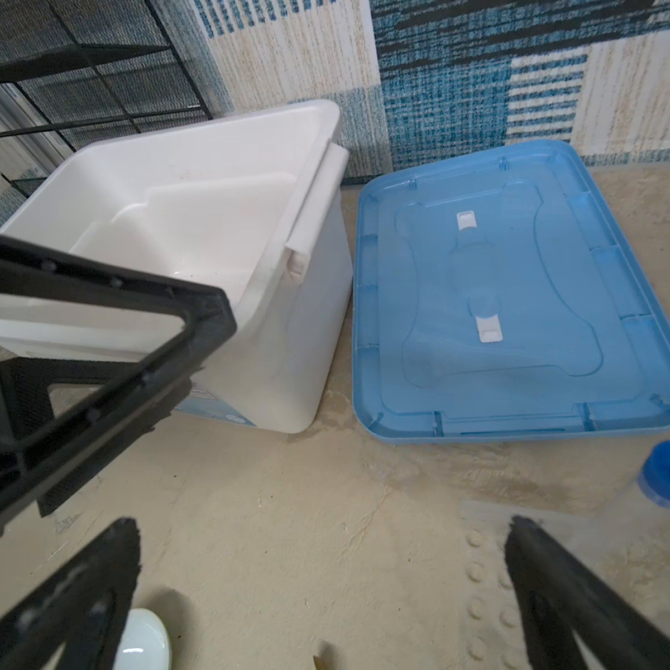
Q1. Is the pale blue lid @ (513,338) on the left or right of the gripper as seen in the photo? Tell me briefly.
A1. The pale blue lid @ (513,338) lies to the gripper's right.

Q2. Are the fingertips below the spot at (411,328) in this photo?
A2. Yes.

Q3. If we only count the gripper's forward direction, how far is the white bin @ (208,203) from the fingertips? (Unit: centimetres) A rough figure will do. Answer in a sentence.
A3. Looking down the gripper's axis, the fingertips are behind the white bin @ (208,203) by 38 centimetres.

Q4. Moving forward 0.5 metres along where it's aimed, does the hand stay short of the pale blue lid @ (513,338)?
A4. No

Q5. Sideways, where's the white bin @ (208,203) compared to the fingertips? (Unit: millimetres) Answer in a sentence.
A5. The left-right offset of the white bin @ (208,203) with respect to the end effector is 123 millimetres to the left.

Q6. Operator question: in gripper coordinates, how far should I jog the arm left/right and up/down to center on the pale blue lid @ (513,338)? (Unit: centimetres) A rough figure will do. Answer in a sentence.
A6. The gripper should go 17 centimetres to the right and 7 centimetres down.

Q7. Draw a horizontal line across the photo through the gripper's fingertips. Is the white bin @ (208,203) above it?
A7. Yes.

